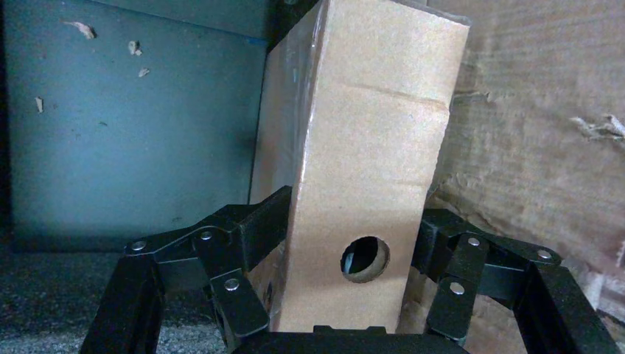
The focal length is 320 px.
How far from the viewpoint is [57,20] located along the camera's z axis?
8.26 inches

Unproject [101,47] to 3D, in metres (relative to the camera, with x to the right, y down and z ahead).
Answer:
(-0.148, -0.092, 0.221)

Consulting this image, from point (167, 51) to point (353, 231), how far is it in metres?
0.201

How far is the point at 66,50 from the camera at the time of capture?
8.50 inches

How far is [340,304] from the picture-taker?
0.127 metres

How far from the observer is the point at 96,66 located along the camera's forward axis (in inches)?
8.79

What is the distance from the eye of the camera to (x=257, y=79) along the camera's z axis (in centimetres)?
25.8

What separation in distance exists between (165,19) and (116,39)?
0.036 m

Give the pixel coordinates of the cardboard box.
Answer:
(361,147)

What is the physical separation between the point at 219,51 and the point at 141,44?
54mm

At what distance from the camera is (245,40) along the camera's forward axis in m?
0.247

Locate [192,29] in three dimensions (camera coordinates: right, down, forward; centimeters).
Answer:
(-8.9, -11.1, 23.4)

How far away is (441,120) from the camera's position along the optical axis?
0.117m

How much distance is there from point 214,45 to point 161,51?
0.123ft

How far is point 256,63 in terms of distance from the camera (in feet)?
0.834
